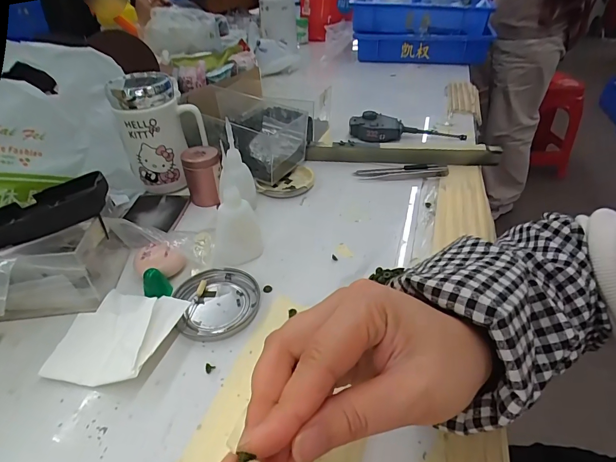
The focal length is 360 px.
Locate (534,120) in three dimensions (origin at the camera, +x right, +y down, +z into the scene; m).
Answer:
(0.924, -0.451, 1.488)

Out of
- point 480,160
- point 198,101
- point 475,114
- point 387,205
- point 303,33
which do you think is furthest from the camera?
point 303,33

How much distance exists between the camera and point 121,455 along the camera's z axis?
0.776ft

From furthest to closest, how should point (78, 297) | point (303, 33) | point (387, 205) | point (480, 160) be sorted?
point (303, 33), point (480, 160), point (387, 205), point (78, 297)

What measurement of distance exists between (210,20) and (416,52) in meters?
0.571

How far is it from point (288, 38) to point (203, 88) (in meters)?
0.562

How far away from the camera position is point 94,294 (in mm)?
323

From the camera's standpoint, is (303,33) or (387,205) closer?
(387,205)

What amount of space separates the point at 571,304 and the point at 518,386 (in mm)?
120

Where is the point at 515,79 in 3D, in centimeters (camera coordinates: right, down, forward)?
(76.8, -56.1, 134.6)

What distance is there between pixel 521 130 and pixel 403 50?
0.784 m

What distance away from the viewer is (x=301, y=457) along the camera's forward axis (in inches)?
5.46

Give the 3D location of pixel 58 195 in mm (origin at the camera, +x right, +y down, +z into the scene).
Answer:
(-234, -33, 341)

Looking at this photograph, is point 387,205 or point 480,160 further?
point 480,160

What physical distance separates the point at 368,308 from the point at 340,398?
40 mm

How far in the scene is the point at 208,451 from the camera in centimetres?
23.7

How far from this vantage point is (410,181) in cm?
49.8

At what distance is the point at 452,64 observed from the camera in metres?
1.017

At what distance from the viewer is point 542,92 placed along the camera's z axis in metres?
1.425

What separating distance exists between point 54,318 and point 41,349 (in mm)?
33

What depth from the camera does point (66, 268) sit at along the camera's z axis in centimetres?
30.0

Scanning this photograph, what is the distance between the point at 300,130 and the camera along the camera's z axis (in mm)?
520

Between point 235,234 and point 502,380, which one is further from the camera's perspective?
point 235,234
